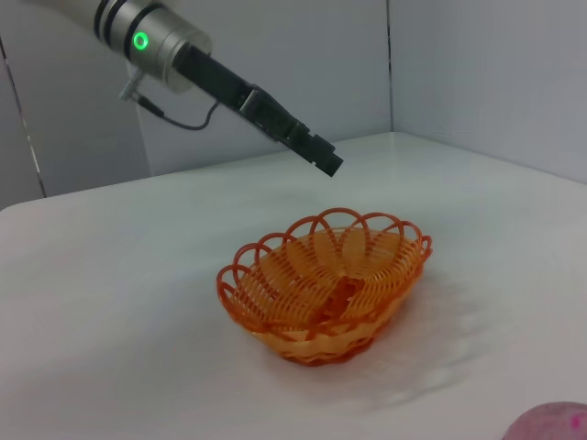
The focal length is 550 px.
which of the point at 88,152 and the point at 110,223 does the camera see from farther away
the point at 88,152
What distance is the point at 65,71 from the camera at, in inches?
42.1 in
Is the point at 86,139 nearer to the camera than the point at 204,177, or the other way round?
the point at 204,177
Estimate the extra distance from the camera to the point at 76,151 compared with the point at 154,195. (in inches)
16.7 in
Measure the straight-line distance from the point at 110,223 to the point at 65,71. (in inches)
23.0 in
